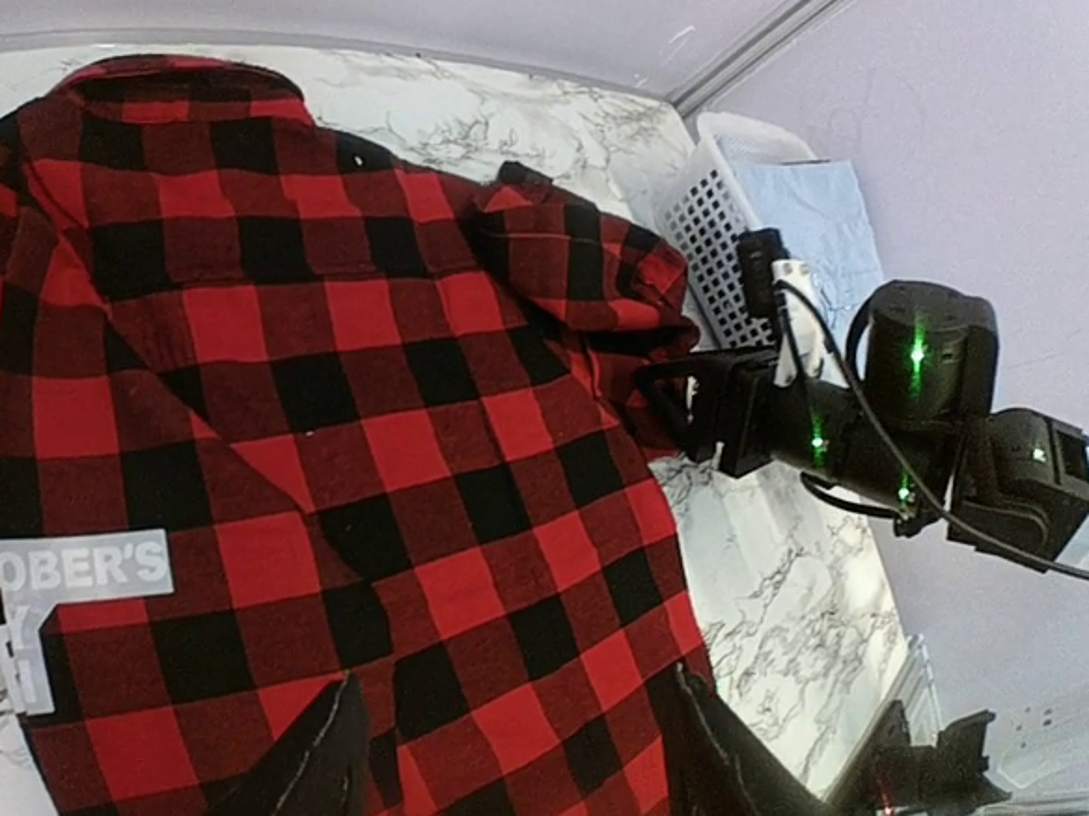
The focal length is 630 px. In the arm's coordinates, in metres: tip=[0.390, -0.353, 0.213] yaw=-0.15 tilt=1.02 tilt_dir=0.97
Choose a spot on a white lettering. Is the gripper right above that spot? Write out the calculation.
White lettering: pixel (77, 567)
Where the gripper would land: (262, 669)
Offset right in the picture: about -0.084 m
Offset up in the picture: about 0.032 m
Picture right, in the arm's axes = (cos(yaw), sin(yaw)) = (cos(-0.15), sin(-0.15)) = (0.989, -0.149)
Picture up, in the arm's axes = (-sin(yaw), cos(yaw)) = (0.149, 0.989)
Move = offset right * picture right + offset up * picture up = -0.084 * (0.989, -0.149) + 0.032 * (0.149, 0.989) = (-0.078, 0.044) m
New position = tip + move = (0.390, -0.353) + (-0.078, 0.044) = (0.312, -0.309) m
Length of the move = sqrt((-0.078)^2 + 0.044^2) = 0.090 m
Lined up (within 0.02 m)? 0.090 >= 0.02, so no
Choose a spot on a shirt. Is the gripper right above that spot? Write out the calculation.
Shirt: pixel (293, 379)
Where the gripper would land: (262, 669)
Offset right in the picture: about 0.004 m
Offset up in the picture: about 0.140 m
Picture right, in the arm's axes = (cos(yaw), sin(yaw)) = (cos(-0.15), sin(-0.15)) = (0.989, -0.149)
Picture up, in the arm's axes = (-sin(yaw), cos(yaw)) = (0.149, 0.989)
Move = offset right * picture right + offset up * picture up = 0.004 * (0.989, -0.149) + 0.140 * (0.149, 0.989) = (0.025, 0.138) m
New position = tip + move = (0.390, -0.353) + (0.025, 0.138) = (0.415, -0.215) m
Length of the move = sqrt(0.025^2 + 0.138^2) = 0.140 m
Lined up (within 0.02 m)? 0.140 >= 0.02, so no
